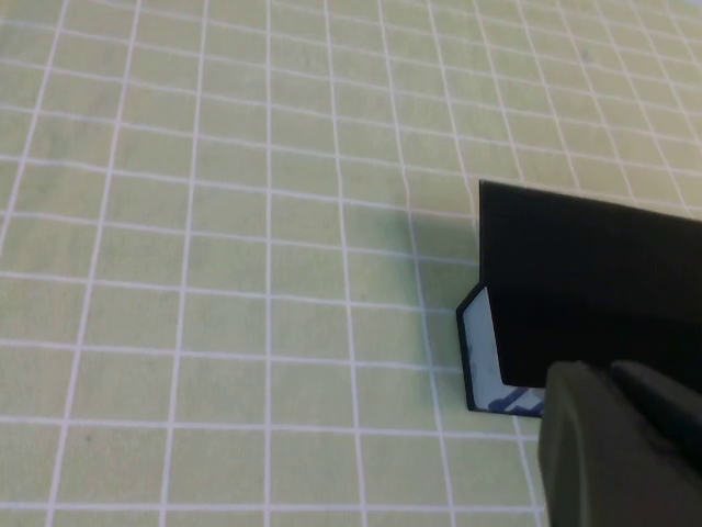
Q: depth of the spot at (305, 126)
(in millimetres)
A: 477 millimetres
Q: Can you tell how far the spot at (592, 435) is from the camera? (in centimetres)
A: 8.3 centimetres
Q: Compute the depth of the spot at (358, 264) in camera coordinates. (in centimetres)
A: 41.9 centimetres
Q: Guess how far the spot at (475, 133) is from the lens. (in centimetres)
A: 52.1 centimetres
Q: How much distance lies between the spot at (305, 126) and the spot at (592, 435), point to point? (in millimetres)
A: 417 millimetres
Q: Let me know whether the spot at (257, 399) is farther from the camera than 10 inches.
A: yes
